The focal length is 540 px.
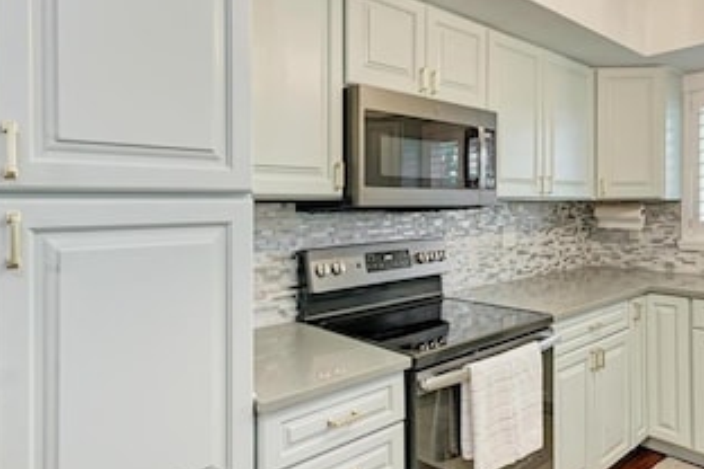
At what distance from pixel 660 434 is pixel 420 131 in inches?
82.9

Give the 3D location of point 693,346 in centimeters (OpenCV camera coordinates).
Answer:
(173, 55, 257)

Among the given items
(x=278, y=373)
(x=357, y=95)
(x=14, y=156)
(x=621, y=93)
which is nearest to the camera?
(x=14, y=156)

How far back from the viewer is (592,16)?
2328 mm

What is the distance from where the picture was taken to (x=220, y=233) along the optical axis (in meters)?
1.25

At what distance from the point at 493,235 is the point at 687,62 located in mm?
1493

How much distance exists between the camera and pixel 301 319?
6.77 feet

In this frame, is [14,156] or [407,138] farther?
[407,138]

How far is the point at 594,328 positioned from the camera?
2.34 metres

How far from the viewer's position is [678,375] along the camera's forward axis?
104 inches

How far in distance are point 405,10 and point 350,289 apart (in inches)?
43.1

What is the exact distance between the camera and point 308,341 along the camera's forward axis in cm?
180

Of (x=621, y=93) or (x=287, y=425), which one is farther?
(x=621, y=93)

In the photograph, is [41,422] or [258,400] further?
[258,400]

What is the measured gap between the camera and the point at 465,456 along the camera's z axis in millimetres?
1717

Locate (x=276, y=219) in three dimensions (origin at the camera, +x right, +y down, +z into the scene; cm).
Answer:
(-26, -6, 203)

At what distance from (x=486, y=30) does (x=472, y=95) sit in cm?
32

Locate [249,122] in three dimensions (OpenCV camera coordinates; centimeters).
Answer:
(-23, -26, 127)

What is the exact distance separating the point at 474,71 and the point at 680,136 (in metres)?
1.65

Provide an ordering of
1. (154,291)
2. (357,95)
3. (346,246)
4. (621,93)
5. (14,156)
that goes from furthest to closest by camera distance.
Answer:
(621,93)
(346,246)
(357,95)
(154,291)
(14,156)

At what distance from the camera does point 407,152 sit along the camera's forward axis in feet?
6.36

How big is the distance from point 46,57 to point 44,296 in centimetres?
43

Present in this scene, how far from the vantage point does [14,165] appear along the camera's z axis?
98 cm
